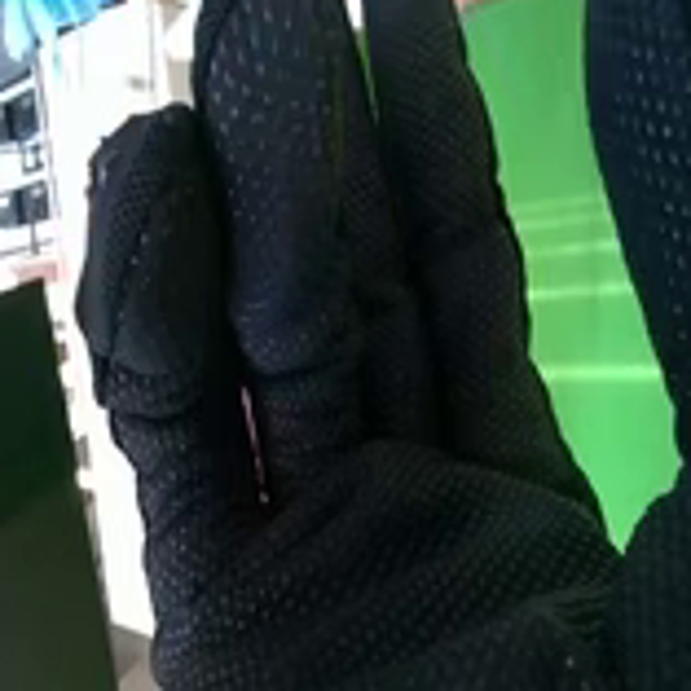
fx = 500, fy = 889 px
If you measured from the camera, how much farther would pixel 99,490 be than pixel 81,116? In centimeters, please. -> About 67.0 cm
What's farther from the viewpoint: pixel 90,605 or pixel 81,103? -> Pixel 81,103
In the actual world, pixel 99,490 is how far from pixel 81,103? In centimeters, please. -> About 161.4 cm
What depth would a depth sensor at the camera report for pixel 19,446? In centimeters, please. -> About 62.4 cm
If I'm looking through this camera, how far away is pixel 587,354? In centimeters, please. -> About 72.6 cm
